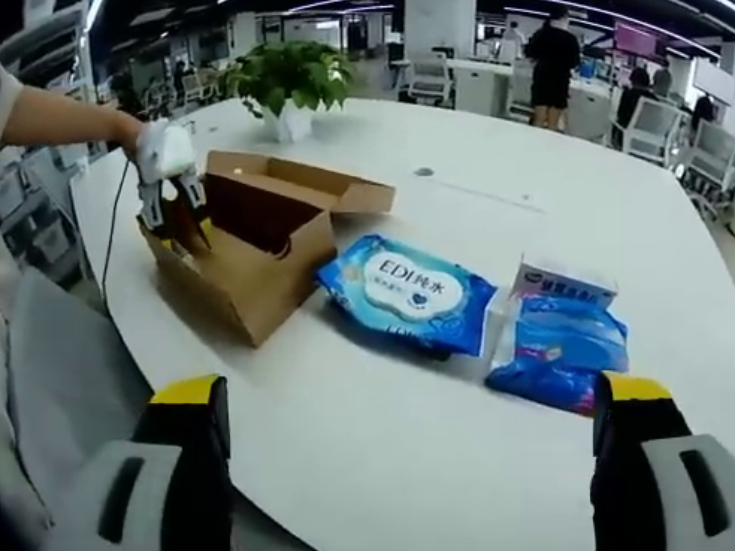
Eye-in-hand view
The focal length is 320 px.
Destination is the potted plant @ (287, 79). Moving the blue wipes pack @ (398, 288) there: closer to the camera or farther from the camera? Farther
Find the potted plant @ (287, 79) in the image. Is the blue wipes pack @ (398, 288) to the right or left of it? Right
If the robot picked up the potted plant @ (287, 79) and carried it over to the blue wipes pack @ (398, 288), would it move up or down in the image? Down
